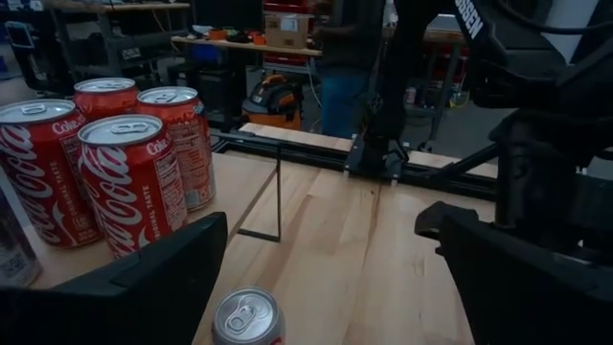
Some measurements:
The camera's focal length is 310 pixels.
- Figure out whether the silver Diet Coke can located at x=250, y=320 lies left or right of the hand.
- left
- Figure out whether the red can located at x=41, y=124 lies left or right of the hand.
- left
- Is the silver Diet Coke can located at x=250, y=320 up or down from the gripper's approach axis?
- down
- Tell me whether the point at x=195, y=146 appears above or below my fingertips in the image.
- above
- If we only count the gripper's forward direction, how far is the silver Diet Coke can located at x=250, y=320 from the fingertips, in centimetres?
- approximately 10.6cm
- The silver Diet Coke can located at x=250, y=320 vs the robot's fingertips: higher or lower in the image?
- lower
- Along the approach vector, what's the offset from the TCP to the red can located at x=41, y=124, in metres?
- approximately 0.131m
